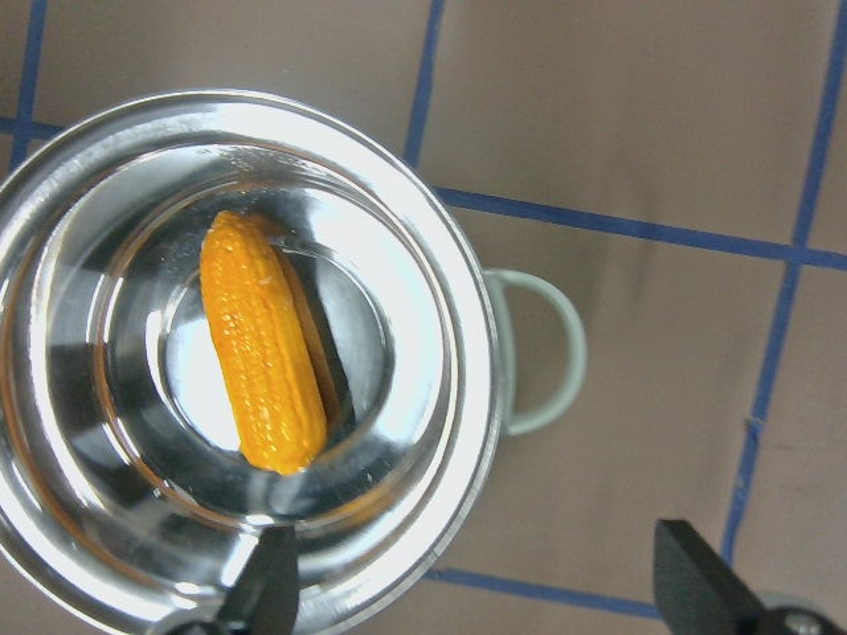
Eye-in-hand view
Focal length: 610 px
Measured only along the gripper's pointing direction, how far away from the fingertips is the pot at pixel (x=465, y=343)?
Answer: 9.8cm
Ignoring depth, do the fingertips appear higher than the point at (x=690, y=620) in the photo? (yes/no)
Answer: yes
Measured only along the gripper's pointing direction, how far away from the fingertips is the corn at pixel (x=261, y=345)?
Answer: 14.5cm
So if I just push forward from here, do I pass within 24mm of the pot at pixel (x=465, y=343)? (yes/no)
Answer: no
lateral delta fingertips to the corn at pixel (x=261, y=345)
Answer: 9.4cm to the left
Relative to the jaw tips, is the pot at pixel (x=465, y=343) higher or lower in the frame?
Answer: higher
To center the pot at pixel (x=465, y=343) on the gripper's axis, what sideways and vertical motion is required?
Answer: 0.4cm to the right and 3.9cm up
